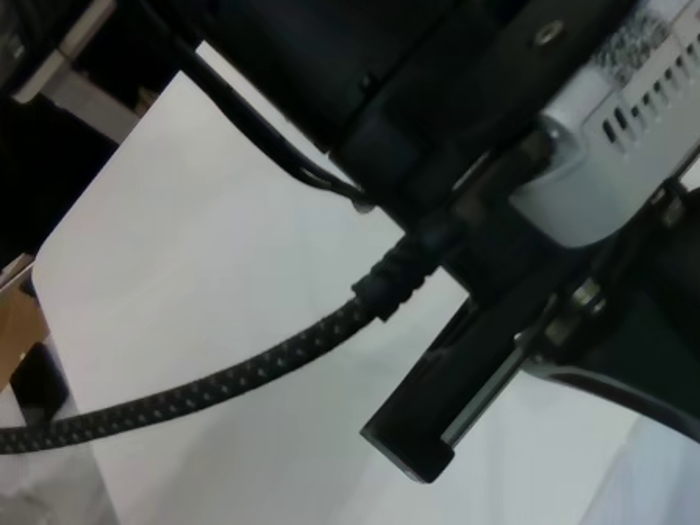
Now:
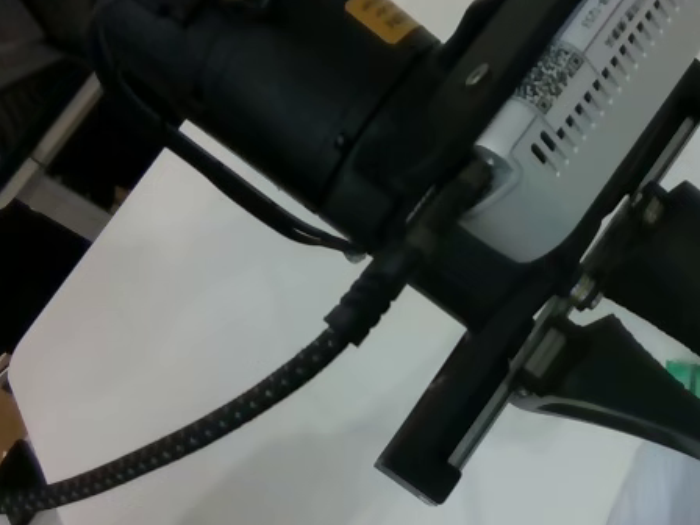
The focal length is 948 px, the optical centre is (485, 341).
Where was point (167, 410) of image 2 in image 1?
[196, 322]
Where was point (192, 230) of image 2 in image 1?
[226, 134]
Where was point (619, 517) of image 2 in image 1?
[683, 467]
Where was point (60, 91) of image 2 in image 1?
out of view
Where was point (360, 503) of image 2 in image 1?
hidden
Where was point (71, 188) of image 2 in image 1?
[97, 85]
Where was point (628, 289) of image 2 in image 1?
moved
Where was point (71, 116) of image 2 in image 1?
[99, 9]
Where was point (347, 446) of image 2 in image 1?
[386, 371]
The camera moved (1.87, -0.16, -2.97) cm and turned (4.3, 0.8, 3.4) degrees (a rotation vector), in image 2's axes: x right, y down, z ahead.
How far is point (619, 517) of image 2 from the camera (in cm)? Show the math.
In image 1: (683, 467)
Lens distortion: small
Corrected for the turn = (683, 467) rotated by (-4.3, -0.8, -3.4) degrees = (681, 528)
Disparity in x = 681 - 619 = 62 px
Pixels from centre = 681 - 485 = 196 px
Depth = (focal length * move right - pixels from centre * move ahead) / disparity = (948 * 1.87 - 196 * (-2.97)) / 62 = (1772.76 - (-582.12)) / 62 = 2354.88 / 62 = 38.0 cm
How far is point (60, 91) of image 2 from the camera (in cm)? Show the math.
In image 1: out of view, so can't triangulate
Depth by eye ≈ 112.2 cm
